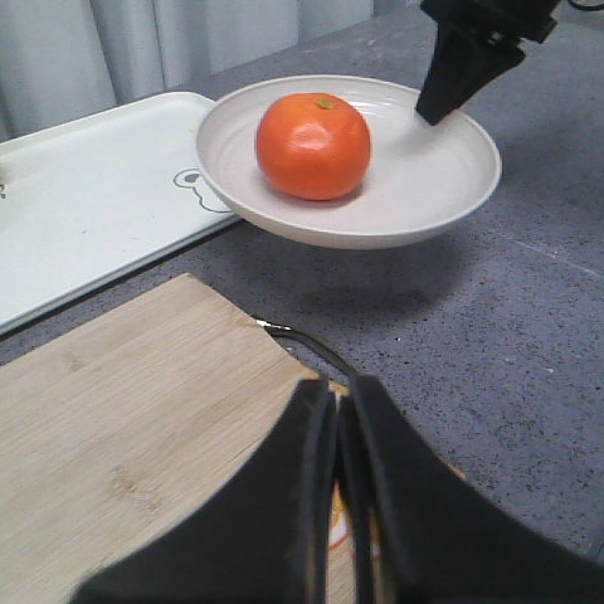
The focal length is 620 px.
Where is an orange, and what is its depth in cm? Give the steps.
Position in the image: (312, 139)
Opposite edges: (256, 146), (370, 146)
Size in pixels = 370 - 256 = 114 px
True size: about 7.0 cm
Depth = focal length * true size / size in pixels = 620 * 7.0 / 114 = 38.1 cm
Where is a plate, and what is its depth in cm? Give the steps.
Position in the image: (432, 173)
Opposite edges: (200, 162), (500, 162)
Size in pixels = 500 - 200 = 300 px
True size: about 18.9 cm
Depth = focal length * true size / size in pixels = 620 * 18.9 / 300 = 39.1 cm
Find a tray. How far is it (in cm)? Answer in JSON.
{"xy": [93, 195], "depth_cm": 54.1}
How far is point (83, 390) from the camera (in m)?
0.345
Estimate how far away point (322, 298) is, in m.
0.430
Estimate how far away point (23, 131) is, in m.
0.682
